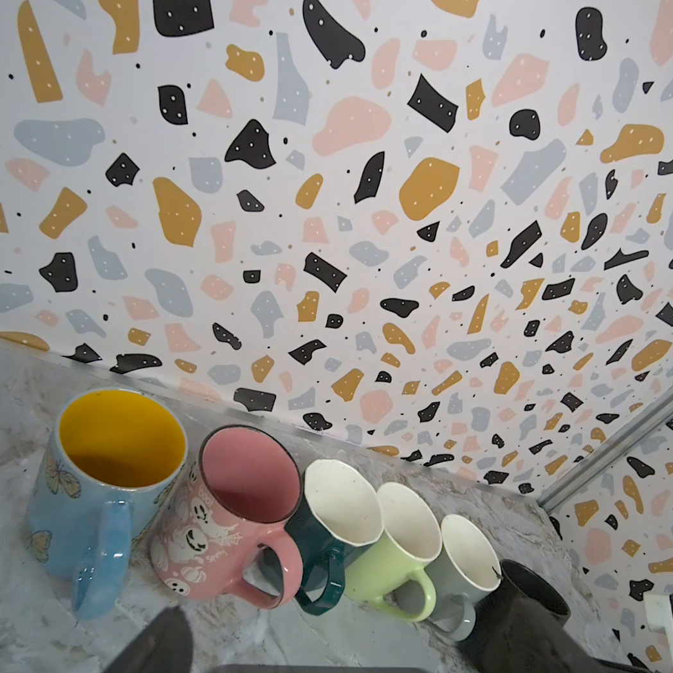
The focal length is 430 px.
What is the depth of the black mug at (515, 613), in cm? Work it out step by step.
Physical span ≈ 12.1 cm
Edge pixels: (474, 666), (543, 578)
Span in the image = √((543 - 474)² + (666 - 578)²) = 112 px
Depth = focal length · physical span / span in the image = 430 · 12.1 / 112 = 46.5 cm
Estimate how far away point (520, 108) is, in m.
0.43
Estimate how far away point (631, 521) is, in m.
0.80
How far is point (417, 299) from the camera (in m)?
0.54
